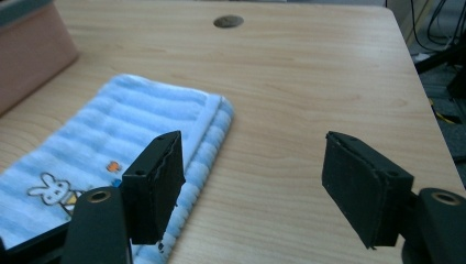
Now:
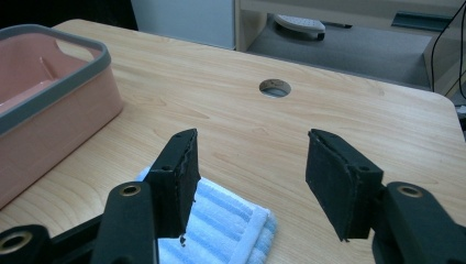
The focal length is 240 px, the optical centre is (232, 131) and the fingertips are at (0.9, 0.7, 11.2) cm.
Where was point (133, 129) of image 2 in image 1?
[92, 70]
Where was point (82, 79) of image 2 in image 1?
[23, 10]
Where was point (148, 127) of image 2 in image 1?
[107, 66]
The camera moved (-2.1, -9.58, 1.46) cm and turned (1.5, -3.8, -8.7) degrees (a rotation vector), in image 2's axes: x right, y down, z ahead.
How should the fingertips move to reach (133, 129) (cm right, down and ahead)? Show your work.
In image 1: (92, 70)
Lens distortion: small
Without the rotation = (92, 70) rotated by (-1.5, 3.8, 8.7) degrees = (123, 60)
Disparity in y = 60 − 129 = -69 px
Pixels from centre = 60 − 131 = -71 px
Depth = (focal length × move down − pixels from centre × move ahead) ÷ disparity = (240 × (-9.58) − (-71) × 1.46) ÷ (-69) = (-2299.2 − (-103.66)) ÷ (-69) = -2195.54 ÷ (-69) = 31.8 cm
Right of the camera = (x − centre x) × depth ÷ focal length = (133 − 232) × 31.8 ÷ 240 = -13.1 cm
Down from the camera = (y − centre y) × depth ÷ focal length = (129 − 131) × 31.8 ÷ 240 = -0.3 cm
From the fingertips = (right, down, depth) − fingertips = (-13.1, -0.3, 31.8) − (0.9, 0.7, 11.2) = (-14.0, -1.0, 20.6) cm
Between the fingers? no
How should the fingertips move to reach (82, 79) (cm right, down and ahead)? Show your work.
In image 1: (23, 10)
Lens distortion: small
Without the rotation = (23, 10) rotated by (-1.5, 3.8, 8.7) degrees = (70, -3)
Disparity in y = -3 − 79 = -82 px
Pixels from centre = -3 − 131 = -134 px
Depth = (focal length × move down − pixels from centre × move ahead) ÷ disparity = (240 × (-9.58) − (-134) × 1.46) ÷ (-82) = (-2299.2 − (-195.64)) ÷ (-82) = -2103.56 ÷ (-82) = 25.7 cm
Right of the camera = (x − centre x) × depth ÷ focal length = (82 − 232) × 25.7 ÷ 240 = -16.1 cm
Down from the camera = (y − centre y) × depth ÷ focal length = (79 − 131) × 25.7 ÷ 240 = -5.6 cm
From the fingertips = (right, down, depth) − fingertips = (-16.1, -5.6, 25.7) − (0.9, 0.7, 11.2) = (-17.0, -6.3, 14.5) cm
Between the fingers? no
